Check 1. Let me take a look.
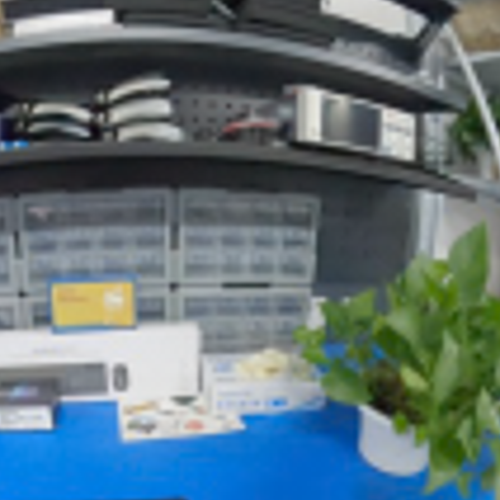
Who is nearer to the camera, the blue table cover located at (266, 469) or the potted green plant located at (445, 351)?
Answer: potted green plant
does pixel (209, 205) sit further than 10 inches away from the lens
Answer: yes
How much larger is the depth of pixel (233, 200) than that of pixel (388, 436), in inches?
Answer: 9.4
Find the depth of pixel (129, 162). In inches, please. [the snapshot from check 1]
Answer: 34.0
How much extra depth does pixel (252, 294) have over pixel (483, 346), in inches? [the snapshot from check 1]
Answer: 13.1
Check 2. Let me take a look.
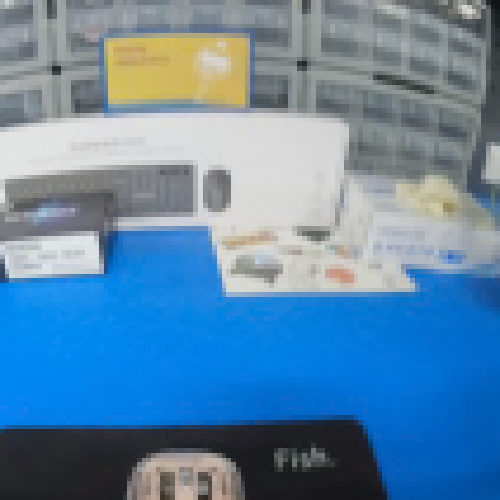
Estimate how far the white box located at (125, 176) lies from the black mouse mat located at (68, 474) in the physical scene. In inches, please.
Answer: 12.9
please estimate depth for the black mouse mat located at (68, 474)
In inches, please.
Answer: 8.2
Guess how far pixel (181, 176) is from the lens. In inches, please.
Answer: 18.2
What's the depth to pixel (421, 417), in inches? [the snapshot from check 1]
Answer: 20.0
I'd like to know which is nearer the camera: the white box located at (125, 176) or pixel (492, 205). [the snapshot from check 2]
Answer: white box located at (125, 176)
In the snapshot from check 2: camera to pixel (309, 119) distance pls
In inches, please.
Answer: 17.9
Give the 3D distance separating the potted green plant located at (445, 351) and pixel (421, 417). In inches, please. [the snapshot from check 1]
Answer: 5.7
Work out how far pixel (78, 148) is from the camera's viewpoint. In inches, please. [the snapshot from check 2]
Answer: 16.6
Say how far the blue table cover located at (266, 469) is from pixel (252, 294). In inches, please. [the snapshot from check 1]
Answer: 14.3
